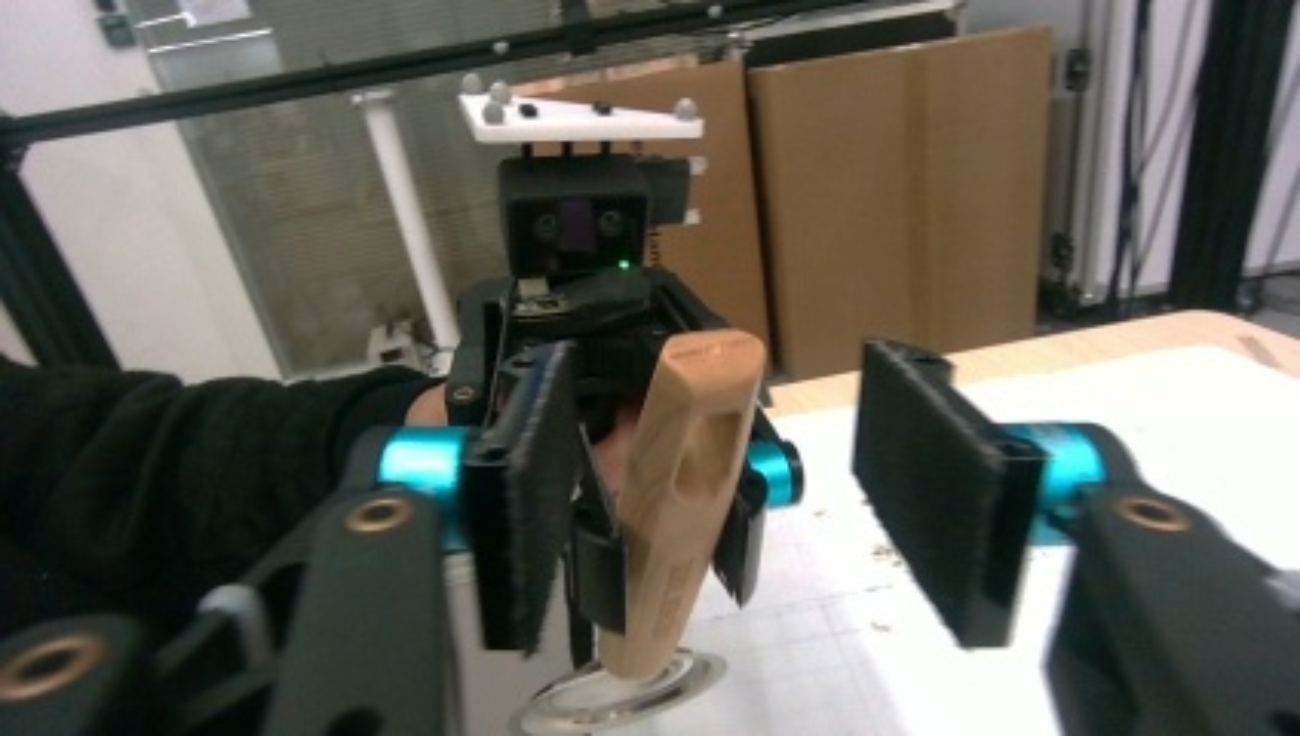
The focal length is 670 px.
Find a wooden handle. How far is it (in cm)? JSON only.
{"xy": [697, 415], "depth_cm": 11.2}
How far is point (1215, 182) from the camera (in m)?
1.15
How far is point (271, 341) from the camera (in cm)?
238.0
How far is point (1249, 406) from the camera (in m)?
0.46
